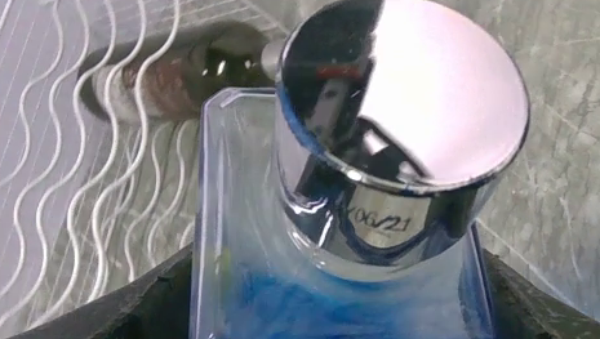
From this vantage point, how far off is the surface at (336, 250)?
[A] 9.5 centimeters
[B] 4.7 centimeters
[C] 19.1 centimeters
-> A
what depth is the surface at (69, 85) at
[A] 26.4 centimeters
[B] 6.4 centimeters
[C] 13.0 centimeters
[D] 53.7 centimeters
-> D
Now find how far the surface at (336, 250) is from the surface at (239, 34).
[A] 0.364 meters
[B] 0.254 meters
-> A
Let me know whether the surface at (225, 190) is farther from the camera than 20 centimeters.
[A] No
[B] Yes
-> A
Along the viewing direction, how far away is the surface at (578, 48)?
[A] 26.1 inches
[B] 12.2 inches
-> B
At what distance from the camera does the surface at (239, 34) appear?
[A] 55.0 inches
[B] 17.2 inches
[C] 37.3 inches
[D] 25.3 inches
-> B
